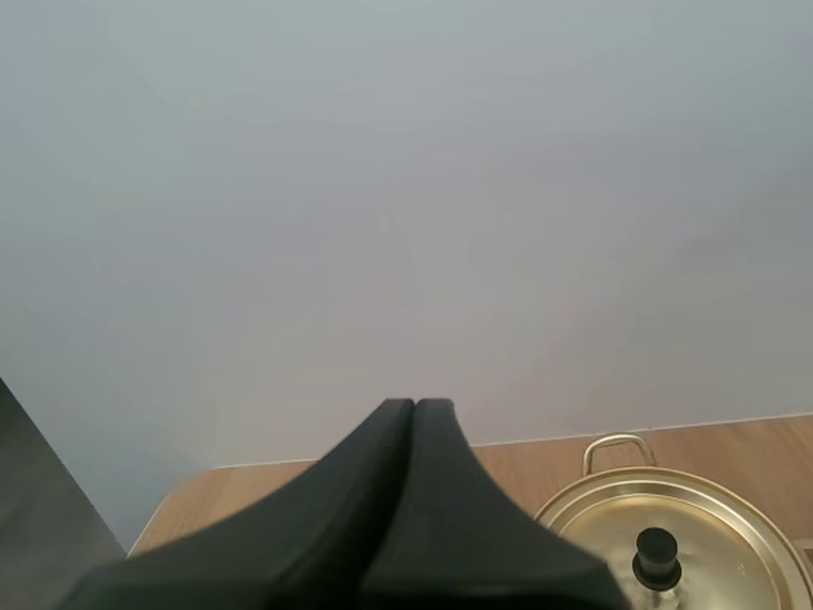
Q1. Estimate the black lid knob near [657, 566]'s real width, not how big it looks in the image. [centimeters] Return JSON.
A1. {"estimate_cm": 2.4}

